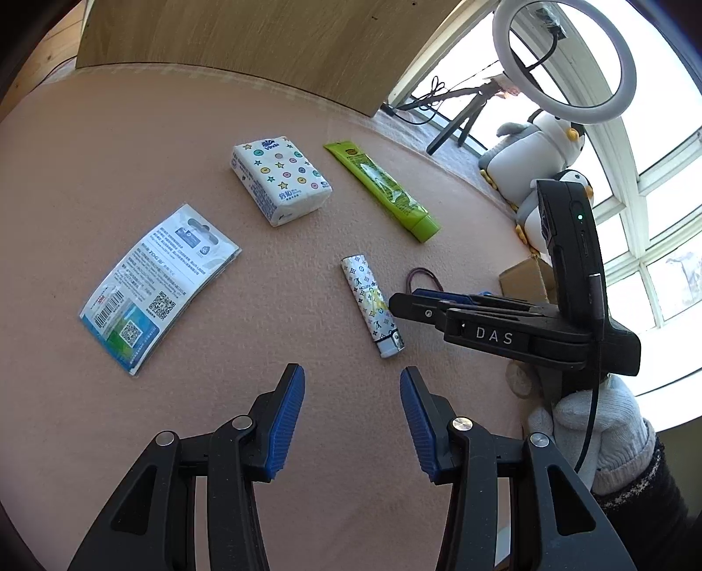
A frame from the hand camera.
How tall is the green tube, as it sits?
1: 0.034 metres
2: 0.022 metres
2
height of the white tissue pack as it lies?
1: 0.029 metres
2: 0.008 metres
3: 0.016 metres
1
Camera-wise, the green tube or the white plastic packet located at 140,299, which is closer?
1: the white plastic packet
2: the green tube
1
